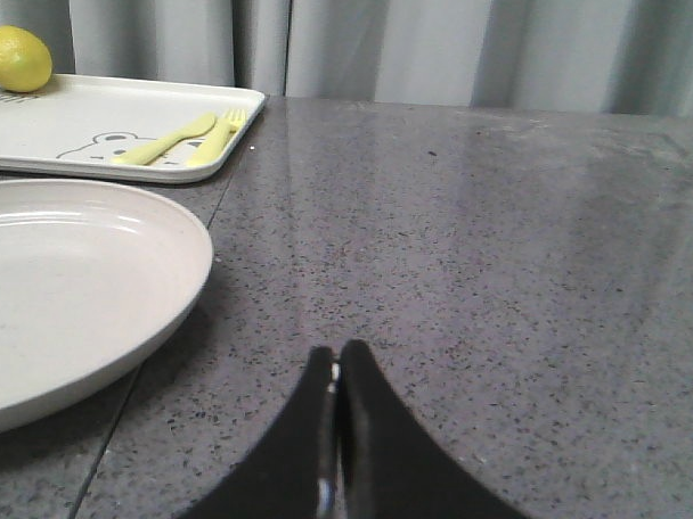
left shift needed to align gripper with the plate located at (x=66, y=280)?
yep
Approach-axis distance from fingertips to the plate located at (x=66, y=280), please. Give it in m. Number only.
0.161
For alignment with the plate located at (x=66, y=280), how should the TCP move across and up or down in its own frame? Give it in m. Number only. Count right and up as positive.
[-0.140, -0.053]
